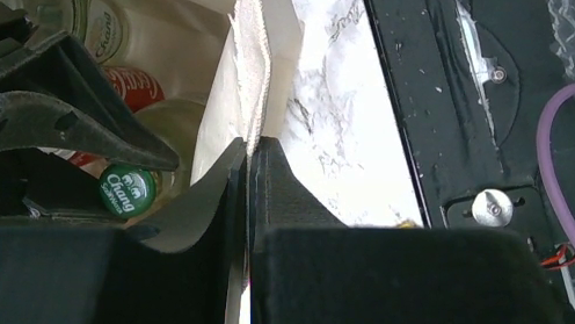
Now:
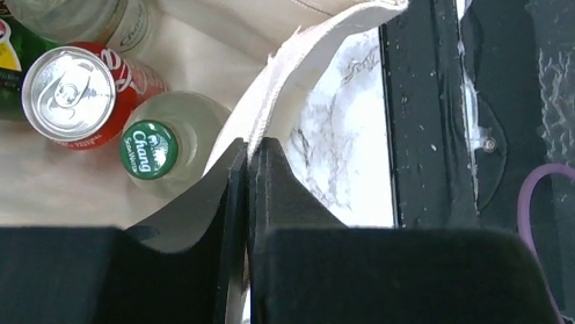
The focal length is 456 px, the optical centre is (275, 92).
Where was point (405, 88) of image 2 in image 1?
[397, 34]
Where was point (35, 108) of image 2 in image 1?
hidden
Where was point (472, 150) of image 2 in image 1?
[480, 84]
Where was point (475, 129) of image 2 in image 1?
[480, 61]
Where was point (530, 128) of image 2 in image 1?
[542, 47]
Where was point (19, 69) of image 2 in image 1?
hidden
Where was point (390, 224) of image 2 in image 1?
[406, 176]
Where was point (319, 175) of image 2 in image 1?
[324, 140]
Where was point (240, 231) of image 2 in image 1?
on the gripper
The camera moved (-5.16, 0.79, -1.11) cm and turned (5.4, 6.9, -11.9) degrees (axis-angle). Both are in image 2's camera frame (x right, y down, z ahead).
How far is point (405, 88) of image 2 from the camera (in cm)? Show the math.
Match in image 1: (397, 34)
Lens distortion: small
Corrected for the turn = (397, 34) rotated by (-5.4, -6.9, 11.9) degrees = (344, 98)
Shift in x = 344 − 405 = -61 px
Pixels from centre = 344 − 275 = 69 px
Depth = (focal length × move right − pixels from centre × move ahead) / shift = (456 × (-5.16) − 69 × (-1.11)) / (-61) = (-2352.96 − (-76.59)) / (-61) = -2276.37 / (-61) = 37.3 cm
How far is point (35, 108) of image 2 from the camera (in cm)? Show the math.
Match in image 1: hidden, so can't triangulate
Depth ≈ 25.5 cm
